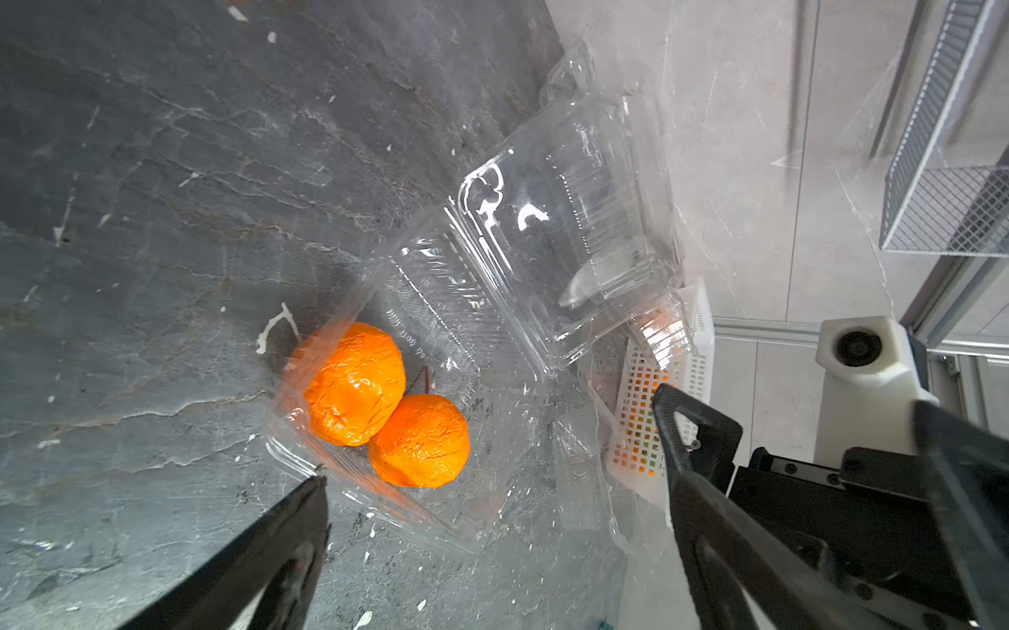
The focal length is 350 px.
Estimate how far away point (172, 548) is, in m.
0.150
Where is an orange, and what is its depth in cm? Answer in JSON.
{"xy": [418, 451], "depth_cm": 18.7}
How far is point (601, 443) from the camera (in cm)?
53.6
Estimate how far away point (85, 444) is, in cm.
12.9
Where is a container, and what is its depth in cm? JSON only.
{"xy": [422, 296], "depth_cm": 25.0}
